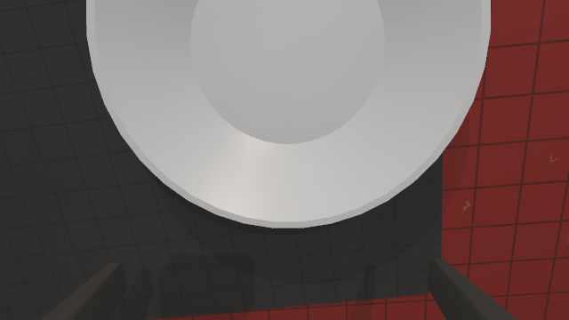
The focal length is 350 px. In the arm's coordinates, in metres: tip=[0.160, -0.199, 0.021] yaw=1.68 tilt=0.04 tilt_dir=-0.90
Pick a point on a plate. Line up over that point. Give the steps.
Plate: at (288, 97)
Going straight down, the gripper lands at: (281, 208)
Error right in the image ~ 0.004 m
Error up in the image ~ 0.053 m
Image right, in the arm's axes = (cos(yaw), sin(yaw)) = (cos(1.68), sin(1.68)) = (-0.109, 0.994)
Image up, in the arm's axes = (-sin(yaw), cos(yaw)) = (-0.994, -0.109)
Move = error right * image right + error up * image up = 0.004 * (-0.109, 0.994) + 0.053 * (-0.994, -0.109) = (-0.053, -0.002) m
Goal = tip + move = (0.160, -0.199) + (-0.053, -0.002) = (0.107, -0.201) m
Length of the move = sqrt((-0.053)**2 + (-0.002)**2) = 0.053 m
Lined up before moving (within 0.02 m)? 0.053 >= 0.02, so no
